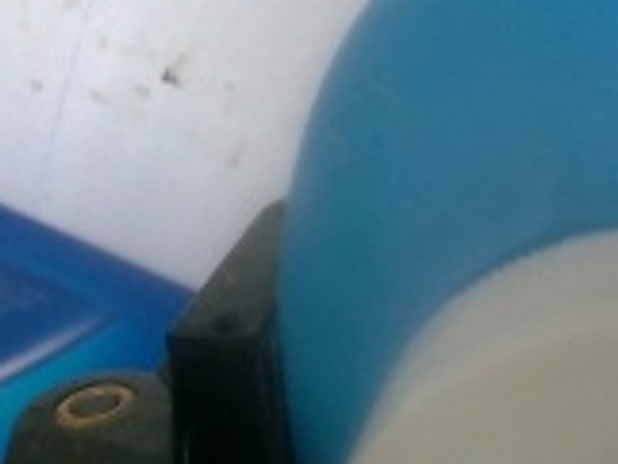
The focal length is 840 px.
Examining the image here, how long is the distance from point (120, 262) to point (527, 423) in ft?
1.119

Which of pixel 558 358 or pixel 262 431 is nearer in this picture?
pixel 558 358

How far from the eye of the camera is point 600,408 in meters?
0.057

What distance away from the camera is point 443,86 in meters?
0.088

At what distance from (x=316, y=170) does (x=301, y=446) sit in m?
0.031

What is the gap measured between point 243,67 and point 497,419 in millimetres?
305

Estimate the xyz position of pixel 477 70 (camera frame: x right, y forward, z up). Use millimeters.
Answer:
(18, 86, 17)

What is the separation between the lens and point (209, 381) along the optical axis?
97mm

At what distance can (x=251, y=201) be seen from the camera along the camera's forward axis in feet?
1.203

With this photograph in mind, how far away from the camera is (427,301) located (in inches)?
3.22

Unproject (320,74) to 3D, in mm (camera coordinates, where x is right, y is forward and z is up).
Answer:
(6, 344, 64)

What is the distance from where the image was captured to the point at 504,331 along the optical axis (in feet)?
0.212

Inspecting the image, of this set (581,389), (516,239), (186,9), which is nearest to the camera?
(581,389)

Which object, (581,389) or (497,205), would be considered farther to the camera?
(497,205)

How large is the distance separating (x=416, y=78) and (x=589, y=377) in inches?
1.68

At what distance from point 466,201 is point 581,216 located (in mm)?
12

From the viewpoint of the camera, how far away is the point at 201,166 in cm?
36.8

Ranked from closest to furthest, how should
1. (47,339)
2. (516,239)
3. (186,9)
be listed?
(516,239), (47,339), (186,9)

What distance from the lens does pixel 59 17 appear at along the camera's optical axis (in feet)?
1.204

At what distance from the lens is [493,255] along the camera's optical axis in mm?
79

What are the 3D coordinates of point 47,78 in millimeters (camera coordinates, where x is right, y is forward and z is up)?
(-104, 376, 64)

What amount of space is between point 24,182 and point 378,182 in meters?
0.328

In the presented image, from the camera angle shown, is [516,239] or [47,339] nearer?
[516,239]
